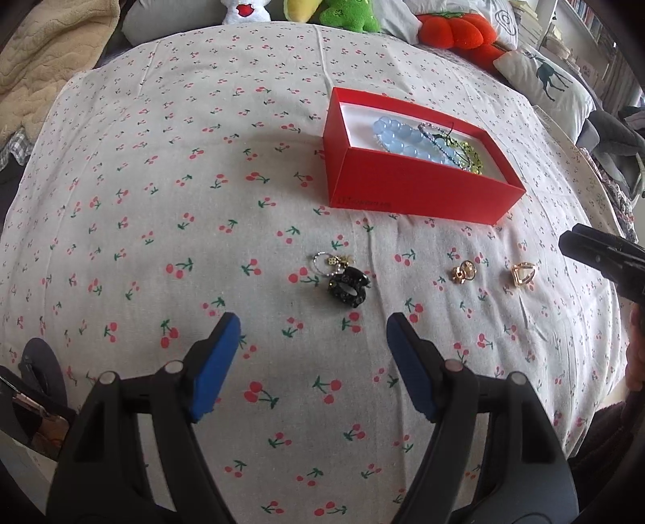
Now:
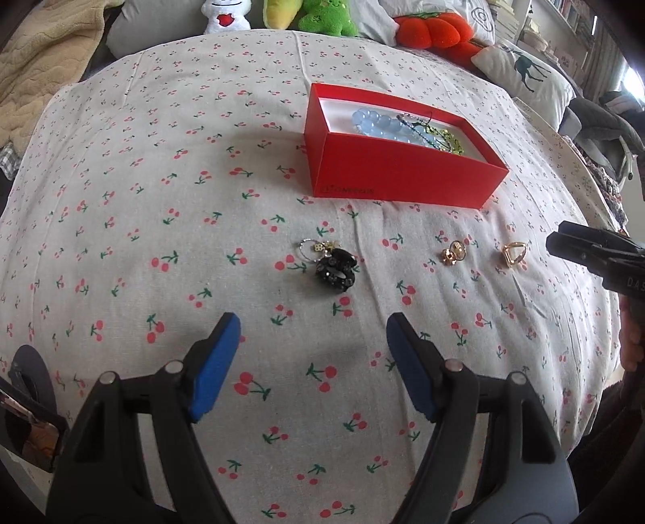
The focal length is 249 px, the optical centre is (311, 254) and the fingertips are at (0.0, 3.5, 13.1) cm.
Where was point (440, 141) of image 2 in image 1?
[460, 154]
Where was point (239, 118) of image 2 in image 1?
[257, 117]
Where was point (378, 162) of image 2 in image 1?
[397, 178]
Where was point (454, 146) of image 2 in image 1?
[474, 160]
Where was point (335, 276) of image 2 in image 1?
[347, 293]
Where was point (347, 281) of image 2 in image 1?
[358, 298]
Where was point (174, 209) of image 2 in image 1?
[189, 213]
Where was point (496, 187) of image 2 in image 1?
[511, 205]
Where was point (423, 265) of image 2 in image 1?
[432, 282]
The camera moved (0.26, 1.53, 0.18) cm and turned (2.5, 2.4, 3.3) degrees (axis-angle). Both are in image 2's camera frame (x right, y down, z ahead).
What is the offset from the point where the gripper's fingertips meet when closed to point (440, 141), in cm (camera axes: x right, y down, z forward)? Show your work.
Match in image 1: (460, 154)
Lens distortion: significant, but it mostly cancels in the depth
With the camera's turn undone = (460, 154) rotated by (-2.5, -2.4, -3.3) degrees = (438, 161)
Disparity in y = 161 - 141 = 20 px
Pixels from centre = 161 - 254 = -93 px
Depth = (focal length * move down - pixels from centre * move ahead) / disparity = (249 * 1.53 - (-93) * 0.18) / 20 = (380.97 - (-16.74)) / 20 = 397.71 / 20 = 19.9 cm
Right of the camera ≈ 12.5 cm
Down from the camera ≈ -10.9 cm
Offset = (right, down, depth) - fingertips = (12.5, -10.9, 19.9) - (0.0, 3.5, 13.1) = (12.5, -14.4, 6.8) cm
Between the fingers? no
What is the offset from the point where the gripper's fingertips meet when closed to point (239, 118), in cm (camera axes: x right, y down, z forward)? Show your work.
Match in image 1: (257, 117)
Lens distortion: too large to triangulate
Depth ≈ 22.3 cm
Right of the camera ≈ -7.5 cm
Down from the camera ≈ -14.1 cm
Offset = (right, down, depth) - fingertips = (-7.5, -14.1, 22.3) - (0.0, 3.5, 13.1) = (-7.5, -17.6, 9.2) cm
Between the fingers? no
